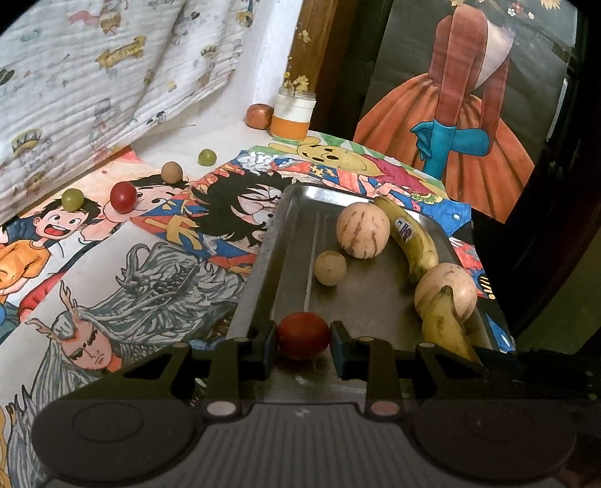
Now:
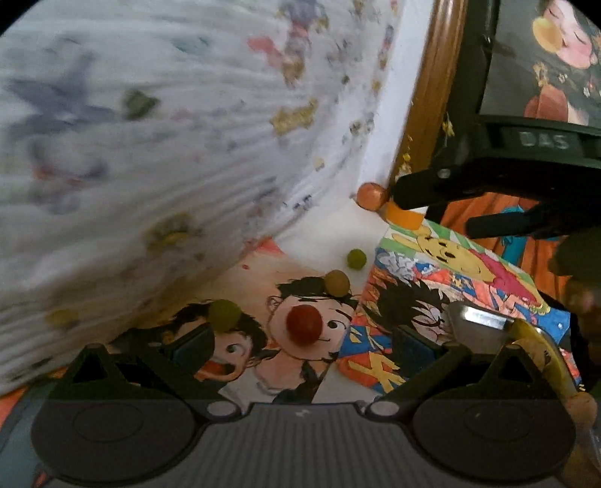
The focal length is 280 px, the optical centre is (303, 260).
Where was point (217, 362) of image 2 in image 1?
[59, 229]
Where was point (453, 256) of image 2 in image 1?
[337, 158]
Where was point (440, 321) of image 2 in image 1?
[276, 198]
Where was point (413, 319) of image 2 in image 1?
[241, 195]
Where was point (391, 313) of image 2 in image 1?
[220, 191]
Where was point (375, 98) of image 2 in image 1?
[244, 27]
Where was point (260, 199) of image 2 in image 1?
[100, 115]
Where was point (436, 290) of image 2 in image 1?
[290, 178]
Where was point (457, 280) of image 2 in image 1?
[318, 170]
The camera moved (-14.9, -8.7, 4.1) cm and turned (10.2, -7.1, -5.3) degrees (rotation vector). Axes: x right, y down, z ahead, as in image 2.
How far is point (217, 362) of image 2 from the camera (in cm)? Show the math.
Same point in image 1: (59, 229)
Lens distortion: too large to triangulate
Depth by eye ≈ 18.6 cm
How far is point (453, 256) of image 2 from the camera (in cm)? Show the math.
Same point in image 1: (337, 158)
Lens distortion: too large to triangulate
Depth by eye ≈ 48.6 cm
